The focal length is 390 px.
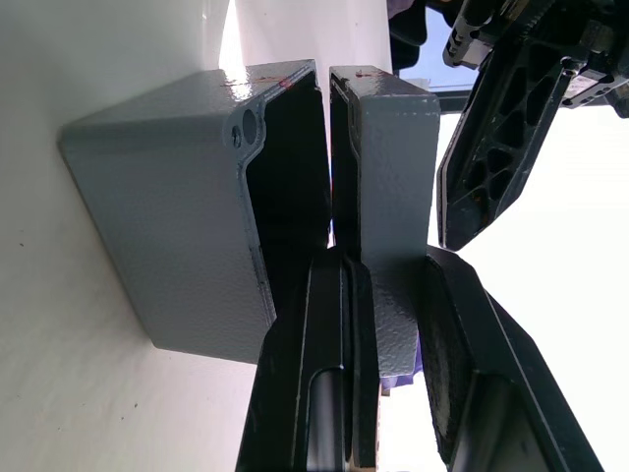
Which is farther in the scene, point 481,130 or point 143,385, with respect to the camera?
point 481,130

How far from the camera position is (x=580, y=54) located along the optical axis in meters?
0.121

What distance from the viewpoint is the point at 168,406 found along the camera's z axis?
11.6 centimetres

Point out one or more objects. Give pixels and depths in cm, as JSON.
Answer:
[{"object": "corner screw post", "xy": [247, 129], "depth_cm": 7.8}]

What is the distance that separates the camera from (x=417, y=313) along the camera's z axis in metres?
0.090

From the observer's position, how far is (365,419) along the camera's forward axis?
63 millimetres

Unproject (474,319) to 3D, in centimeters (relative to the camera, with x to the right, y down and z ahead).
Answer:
(2.7, 1.4, 6.5)

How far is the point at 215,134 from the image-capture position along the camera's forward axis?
70 millimetres

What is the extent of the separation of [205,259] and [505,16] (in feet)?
0.400

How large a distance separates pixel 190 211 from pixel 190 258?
0.012 m

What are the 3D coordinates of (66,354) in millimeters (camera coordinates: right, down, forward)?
(-54, 26, 82)

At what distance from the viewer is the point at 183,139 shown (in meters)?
0.071

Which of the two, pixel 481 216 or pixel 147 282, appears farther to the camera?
pixel 481 216

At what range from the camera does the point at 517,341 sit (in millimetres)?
63

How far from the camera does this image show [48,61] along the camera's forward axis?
75mm

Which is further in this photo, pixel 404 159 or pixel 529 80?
pixel 529 80

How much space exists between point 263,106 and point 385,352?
0.066 m

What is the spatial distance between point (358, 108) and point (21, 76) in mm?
63
